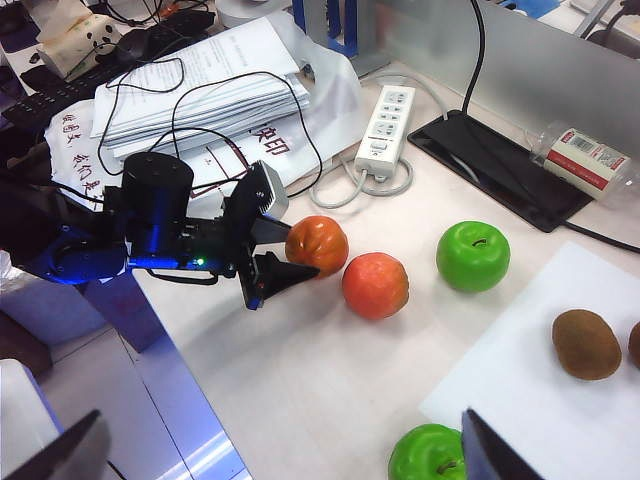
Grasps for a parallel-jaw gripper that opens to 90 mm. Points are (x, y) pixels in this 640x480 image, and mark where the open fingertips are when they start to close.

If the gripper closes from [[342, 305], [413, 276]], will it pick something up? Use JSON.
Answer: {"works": true}

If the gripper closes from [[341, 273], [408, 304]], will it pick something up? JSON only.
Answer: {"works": true}

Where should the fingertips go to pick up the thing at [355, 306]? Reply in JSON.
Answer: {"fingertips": [[341, 273], [410, 299]]}

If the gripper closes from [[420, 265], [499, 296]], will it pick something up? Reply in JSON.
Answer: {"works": false, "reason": "slips"}

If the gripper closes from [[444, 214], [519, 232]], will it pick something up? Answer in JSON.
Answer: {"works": false, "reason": "misses"}

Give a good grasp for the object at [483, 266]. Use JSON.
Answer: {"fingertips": [[432, 248], [512, 268]]}

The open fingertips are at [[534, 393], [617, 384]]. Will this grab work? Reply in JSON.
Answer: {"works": false, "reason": "slips"}

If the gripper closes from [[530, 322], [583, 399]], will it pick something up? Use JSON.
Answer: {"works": false, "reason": "slips"}

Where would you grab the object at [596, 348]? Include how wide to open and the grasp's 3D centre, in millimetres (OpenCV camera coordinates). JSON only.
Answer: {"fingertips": [[558, 312], [608, 386]], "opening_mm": 85, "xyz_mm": [264, 112, 470]}

